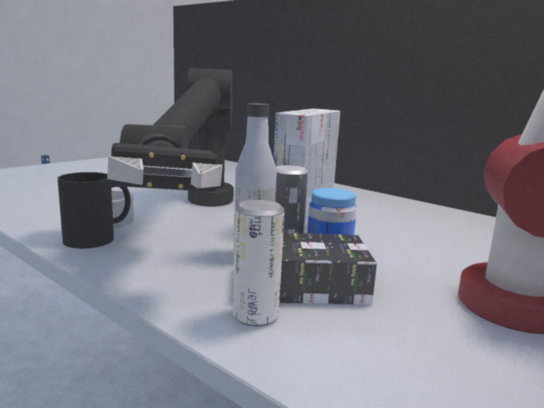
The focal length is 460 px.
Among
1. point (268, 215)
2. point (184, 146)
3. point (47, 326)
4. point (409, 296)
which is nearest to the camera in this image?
point (268, 215)

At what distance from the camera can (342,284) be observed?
0.564 metres

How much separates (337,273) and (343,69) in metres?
0.745

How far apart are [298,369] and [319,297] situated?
139 millimetres

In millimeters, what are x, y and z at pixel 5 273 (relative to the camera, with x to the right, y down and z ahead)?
(-1315, 344, 2270)

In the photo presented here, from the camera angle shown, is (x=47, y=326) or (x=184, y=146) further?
(x=47, y=326)

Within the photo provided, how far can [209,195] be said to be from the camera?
37.63 inches

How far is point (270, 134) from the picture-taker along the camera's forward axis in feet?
4.453

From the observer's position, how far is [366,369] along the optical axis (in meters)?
0.444

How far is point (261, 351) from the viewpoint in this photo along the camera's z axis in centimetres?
46.5

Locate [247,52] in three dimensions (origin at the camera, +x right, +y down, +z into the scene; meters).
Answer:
(-0.074, -0.450, 1.361)

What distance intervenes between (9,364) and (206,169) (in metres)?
1.497

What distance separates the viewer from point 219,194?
3.156 ft

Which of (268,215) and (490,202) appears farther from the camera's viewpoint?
(490,202)

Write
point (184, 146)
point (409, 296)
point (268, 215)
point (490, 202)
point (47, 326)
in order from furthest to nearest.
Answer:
point (47, 326) → point (490, 202) → point (184, 146) → point (409, 296) → point (268, 215)

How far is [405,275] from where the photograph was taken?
0.666m

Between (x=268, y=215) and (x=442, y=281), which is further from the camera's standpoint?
(x=442, y=281)

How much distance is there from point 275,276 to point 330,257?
9.6 cm

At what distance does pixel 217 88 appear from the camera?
2.847ft

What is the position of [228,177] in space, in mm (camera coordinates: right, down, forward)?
(-119, -71, 1246)

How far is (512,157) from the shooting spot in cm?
51.9

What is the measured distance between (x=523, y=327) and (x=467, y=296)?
7.0 centimetres

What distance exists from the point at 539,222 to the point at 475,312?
0.132 metres
